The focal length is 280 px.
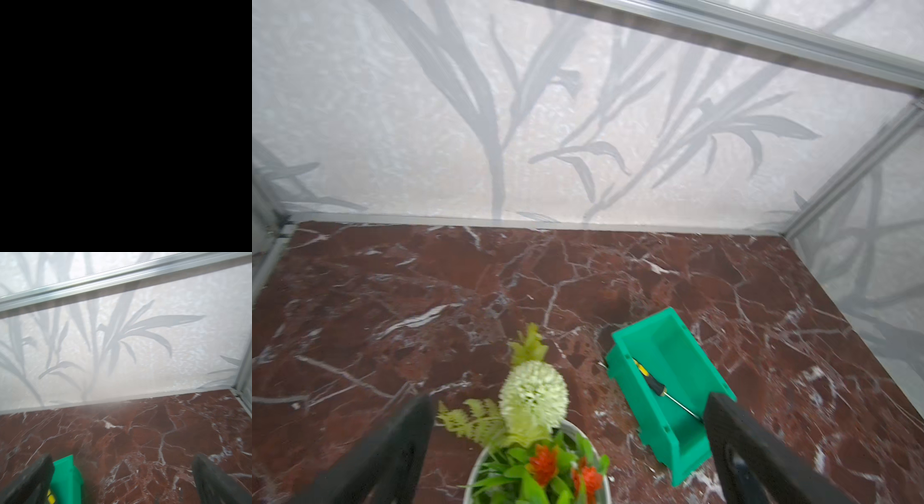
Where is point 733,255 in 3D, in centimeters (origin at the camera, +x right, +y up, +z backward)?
(35.1, -0.7, -71.3)

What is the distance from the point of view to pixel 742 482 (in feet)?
0.274

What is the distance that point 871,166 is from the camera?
68.9 cm

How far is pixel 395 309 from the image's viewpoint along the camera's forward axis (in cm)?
41.8

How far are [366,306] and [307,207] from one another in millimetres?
246

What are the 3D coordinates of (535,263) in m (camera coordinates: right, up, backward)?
(-0.103, -0.021, -0.542)

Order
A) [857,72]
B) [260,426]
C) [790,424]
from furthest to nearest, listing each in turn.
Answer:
[857,72] → [790,424] → [260,426]

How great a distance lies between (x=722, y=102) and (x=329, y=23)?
594 mm

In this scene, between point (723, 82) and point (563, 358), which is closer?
point (563, 358)

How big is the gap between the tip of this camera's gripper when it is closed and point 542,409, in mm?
183

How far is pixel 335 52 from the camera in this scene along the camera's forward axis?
1.115ft

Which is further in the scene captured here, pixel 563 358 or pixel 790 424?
pixel 790 424

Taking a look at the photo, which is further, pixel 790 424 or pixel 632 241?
pixel 632 241

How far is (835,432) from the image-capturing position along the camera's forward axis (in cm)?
50.3

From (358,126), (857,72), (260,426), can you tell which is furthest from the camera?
(857,72)

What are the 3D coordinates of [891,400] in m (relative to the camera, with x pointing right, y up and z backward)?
(0.570, -0.261, -0.578)

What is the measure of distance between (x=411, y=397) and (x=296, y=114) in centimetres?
41.2

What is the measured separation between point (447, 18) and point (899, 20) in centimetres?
69.6

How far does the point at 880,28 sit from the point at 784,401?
0.596 m

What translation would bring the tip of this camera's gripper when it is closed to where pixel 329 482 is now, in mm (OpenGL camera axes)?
(-47, 5, 38)

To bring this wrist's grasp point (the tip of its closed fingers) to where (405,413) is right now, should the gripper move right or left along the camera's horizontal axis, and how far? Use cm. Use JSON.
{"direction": "left", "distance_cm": 4.5}

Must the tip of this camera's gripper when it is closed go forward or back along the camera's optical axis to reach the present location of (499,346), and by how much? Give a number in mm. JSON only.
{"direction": "forward", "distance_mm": 336}

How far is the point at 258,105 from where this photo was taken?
35.8 centimetres

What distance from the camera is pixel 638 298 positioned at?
0.560 metres

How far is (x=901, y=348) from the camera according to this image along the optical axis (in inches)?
25.67

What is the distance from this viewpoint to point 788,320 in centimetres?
63.3

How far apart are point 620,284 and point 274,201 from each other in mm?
633
